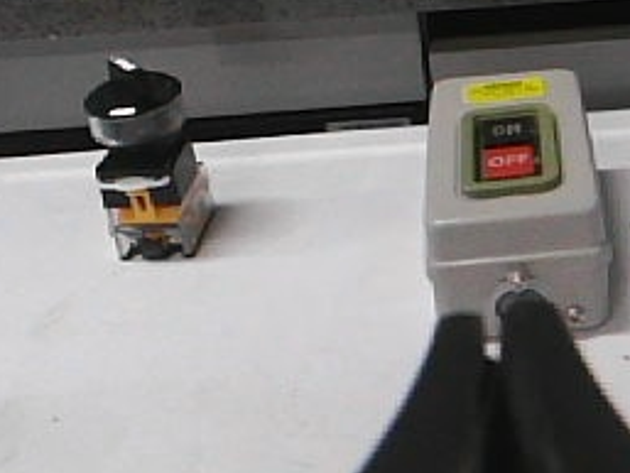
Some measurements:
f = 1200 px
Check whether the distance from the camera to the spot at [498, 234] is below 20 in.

yes

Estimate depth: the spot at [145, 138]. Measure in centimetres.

About 45.0 cm from the camera.

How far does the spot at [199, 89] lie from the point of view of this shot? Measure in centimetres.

Approximately 55.1 cm.

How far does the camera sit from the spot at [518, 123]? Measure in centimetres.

Looks like 41.7 cm.

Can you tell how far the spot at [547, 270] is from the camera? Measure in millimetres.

Close to 383 mm.

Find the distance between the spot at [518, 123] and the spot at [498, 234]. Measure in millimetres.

Close to 56 mm.

